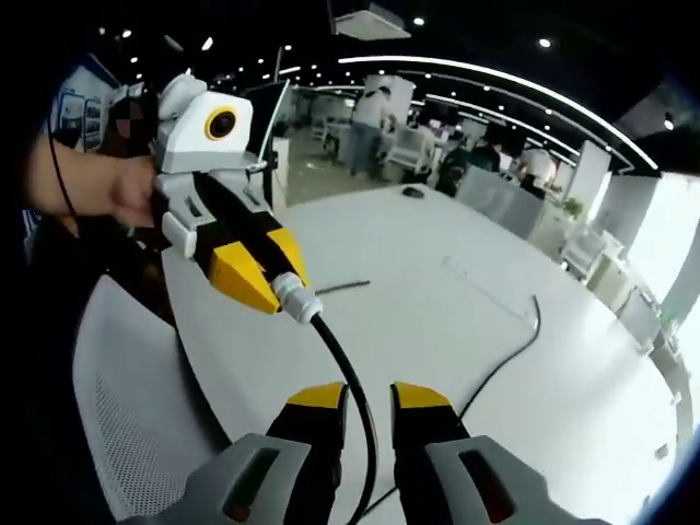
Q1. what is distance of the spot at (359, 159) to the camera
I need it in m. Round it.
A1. 3.32 metres.

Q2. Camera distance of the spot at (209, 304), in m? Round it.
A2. 0.34 metres.

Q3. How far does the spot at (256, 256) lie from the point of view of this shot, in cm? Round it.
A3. 15 centimetres.

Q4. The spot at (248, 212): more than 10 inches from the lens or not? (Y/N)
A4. N.

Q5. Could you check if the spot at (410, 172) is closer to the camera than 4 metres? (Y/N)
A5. Y.

